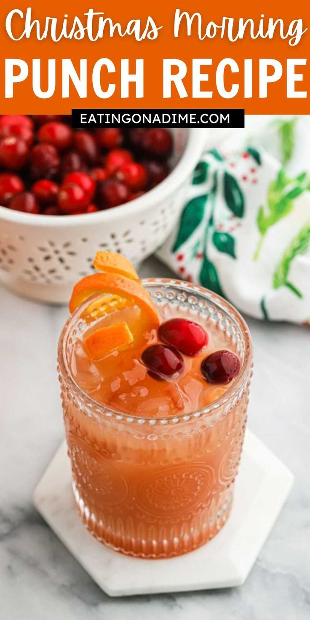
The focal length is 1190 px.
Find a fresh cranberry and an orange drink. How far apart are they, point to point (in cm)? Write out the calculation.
Fresh cranberry: pixel (183, 335), depth ≈ 50.9 cm
Orange drink: pixel (155, 415), depth ≈ 49.0 cm
Gap across the image ≈ 3.4 cm
Depth gap = 50.9 − 49.0 = 1.9 cm
Distance = √(gap across the image² + depth gap²) = √(3.4² + 1.9²) = 3.9 cm
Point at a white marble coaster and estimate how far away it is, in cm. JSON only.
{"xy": [186, 568], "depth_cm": 53.6}
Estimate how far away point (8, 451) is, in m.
0.592
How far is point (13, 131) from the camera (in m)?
0.661
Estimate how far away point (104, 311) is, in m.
0.532
